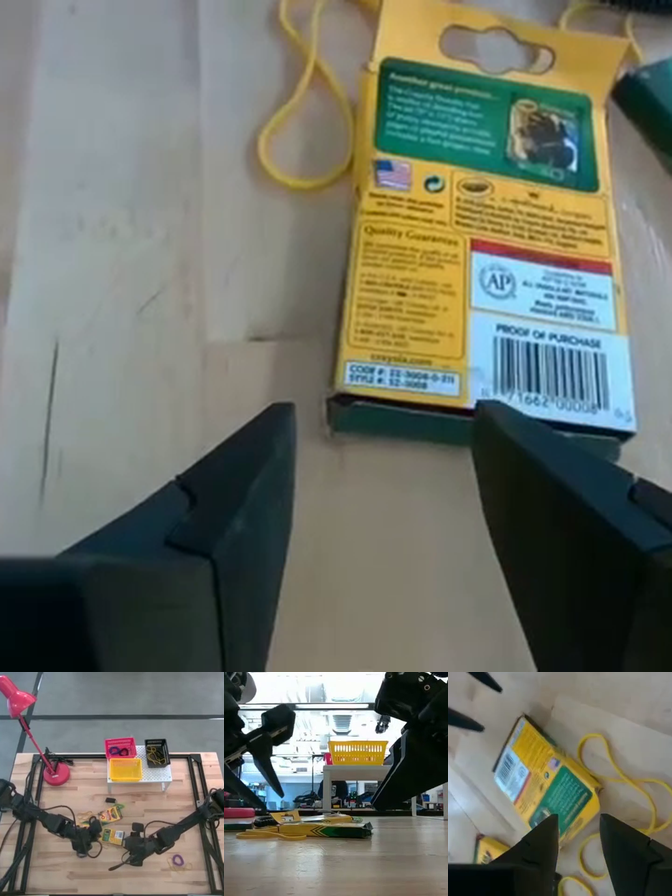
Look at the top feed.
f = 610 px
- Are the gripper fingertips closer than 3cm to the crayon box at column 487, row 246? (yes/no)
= No
